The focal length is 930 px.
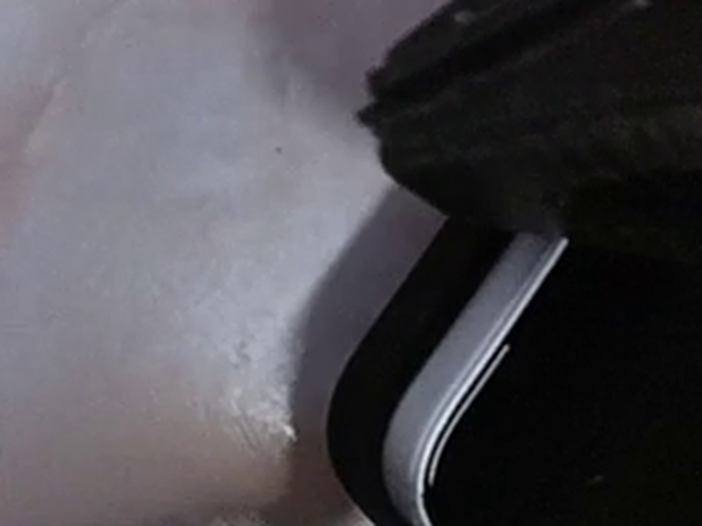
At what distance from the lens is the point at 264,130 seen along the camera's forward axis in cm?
9.6

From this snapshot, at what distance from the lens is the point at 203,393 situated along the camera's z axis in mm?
98

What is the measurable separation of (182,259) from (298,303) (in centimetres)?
1.4

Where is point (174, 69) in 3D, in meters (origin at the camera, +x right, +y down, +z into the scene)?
(-0.018, -0.019, 0.092)

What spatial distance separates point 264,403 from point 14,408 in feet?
0.088

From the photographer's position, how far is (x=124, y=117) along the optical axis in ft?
0.296

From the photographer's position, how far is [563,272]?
102 millimetres

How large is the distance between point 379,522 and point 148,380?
33 millimetres

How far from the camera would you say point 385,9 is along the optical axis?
0.326 feet

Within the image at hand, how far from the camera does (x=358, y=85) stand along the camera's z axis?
0.099 metres

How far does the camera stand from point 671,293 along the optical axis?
10.8cm

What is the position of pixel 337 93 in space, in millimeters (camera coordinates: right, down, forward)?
(-1, -18, 99)

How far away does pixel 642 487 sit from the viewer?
0.111 metres

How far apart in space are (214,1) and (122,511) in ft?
0.181

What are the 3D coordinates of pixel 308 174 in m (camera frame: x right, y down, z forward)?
(-0.004, -0.009, 0.099)

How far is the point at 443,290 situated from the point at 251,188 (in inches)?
0.96

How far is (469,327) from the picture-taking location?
0.332ft

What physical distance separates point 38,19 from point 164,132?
0.017 metres
